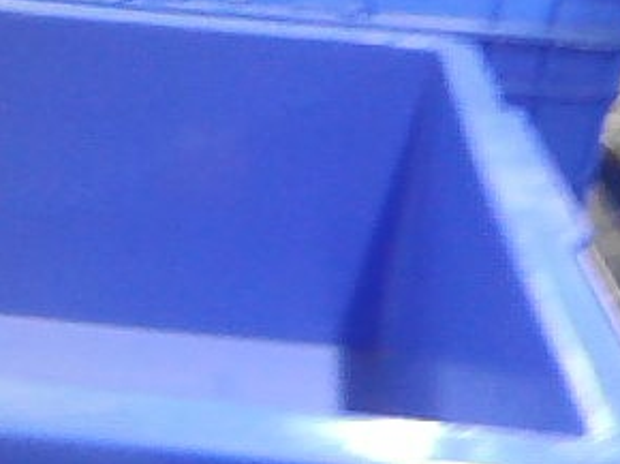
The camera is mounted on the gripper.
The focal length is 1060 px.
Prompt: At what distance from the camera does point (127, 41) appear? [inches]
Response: 20.1 inches

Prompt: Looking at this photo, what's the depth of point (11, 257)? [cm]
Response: 55.1 centimeters

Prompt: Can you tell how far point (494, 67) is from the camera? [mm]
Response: 587 millimeters

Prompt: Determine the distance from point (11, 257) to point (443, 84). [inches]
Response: 9.5 inches

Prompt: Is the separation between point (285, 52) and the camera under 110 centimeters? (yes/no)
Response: yes

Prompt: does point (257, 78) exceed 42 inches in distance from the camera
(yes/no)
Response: no

